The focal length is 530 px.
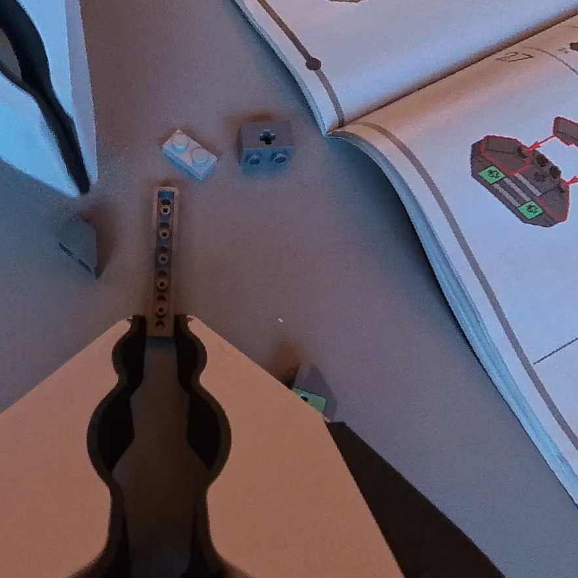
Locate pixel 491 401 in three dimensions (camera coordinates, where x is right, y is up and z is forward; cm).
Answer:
(5.6, -3.5, 16.5)

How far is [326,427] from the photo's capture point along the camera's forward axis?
3.80 inches

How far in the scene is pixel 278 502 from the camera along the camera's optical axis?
7.8 cm

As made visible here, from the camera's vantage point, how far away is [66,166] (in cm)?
13.3

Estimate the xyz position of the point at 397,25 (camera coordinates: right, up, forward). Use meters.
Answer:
(0.032, 0.084, 0.206)

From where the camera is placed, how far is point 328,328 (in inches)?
6.41

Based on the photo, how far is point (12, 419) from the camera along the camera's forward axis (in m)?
0.086

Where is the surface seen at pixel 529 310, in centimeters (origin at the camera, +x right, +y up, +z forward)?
(6.5, -0.9, 17.1)

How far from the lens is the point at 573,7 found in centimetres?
22.7

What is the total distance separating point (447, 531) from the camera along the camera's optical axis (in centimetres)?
7.8

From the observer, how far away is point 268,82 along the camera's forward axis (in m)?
0.193

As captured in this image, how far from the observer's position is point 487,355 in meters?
0.167
